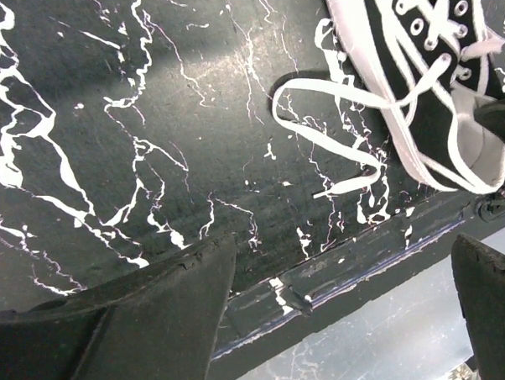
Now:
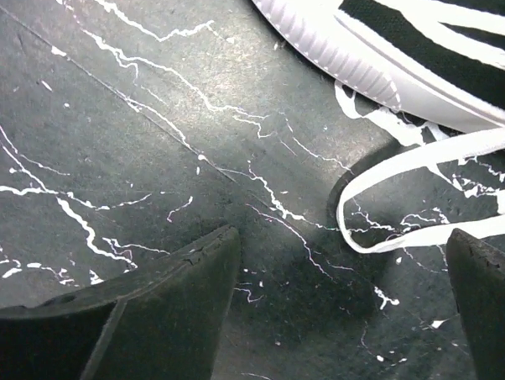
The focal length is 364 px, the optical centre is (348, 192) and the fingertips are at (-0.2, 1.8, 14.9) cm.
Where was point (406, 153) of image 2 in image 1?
[330, 82]
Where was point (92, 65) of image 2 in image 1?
out of view
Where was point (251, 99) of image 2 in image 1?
out of view
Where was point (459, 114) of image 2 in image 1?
[372, 78]
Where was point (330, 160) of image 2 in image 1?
[291, 59]
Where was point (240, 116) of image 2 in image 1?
[262, 1]
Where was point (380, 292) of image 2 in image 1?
[269, 147]
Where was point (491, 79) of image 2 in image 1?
[394, 72]
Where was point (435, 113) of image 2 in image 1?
[363, 71]
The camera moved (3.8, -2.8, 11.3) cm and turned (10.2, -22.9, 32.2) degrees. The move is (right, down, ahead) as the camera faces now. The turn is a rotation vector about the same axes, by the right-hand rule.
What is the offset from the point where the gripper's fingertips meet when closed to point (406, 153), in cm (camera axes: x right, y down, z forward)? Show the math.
Match in image 1: (330, 82)
Lens distortion: small
Without the rotation = (330, 82) rotated by (-10.2, 22.9, -32.2) degrees = (432, 131)
Parallax in x = 432 - 406 = 26 px
Pixels from centre = 432 - 348 = 84 px
Depth = (focal length * move right - pixels from centre * move ahead) / parallax = (364 * 3.8 - 84 * 11.3) / 26 = (1383.2 - 949.2) / 26 = 434 / 26 = 16.7 cm
Right of the camera = (x - centre x) * depth / focal length = (406 - 348) * 16.7 / 364 = 2.7 cm
Down from the camera = (y - centre y) * depth / focal length = (153 - 192) * 16.7 / 364 = -1.8 cm
Offset = (right, down, depth) - fingertips = (2.7, -1.8, 16.7) - (-0.2, 1.8, 14.9) = (2.9, -3.6, 1.8) cm
Between the fingers? no
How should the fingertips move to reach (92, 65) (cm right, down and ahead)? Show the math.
Match in image 1: out of view, so can't triangulate
Depth ~ 13.0 cm
Right of the camera ~ -9.3 cm
Down from the camera ~ -4.6 cm
Offset = (right, down, depth) - fingertips = (-9.3, -4.6, 13.0) - (-0.2, 1.8, 14.9) = (-9.1, -6.4, -1.9) cm
Between the fingers? no
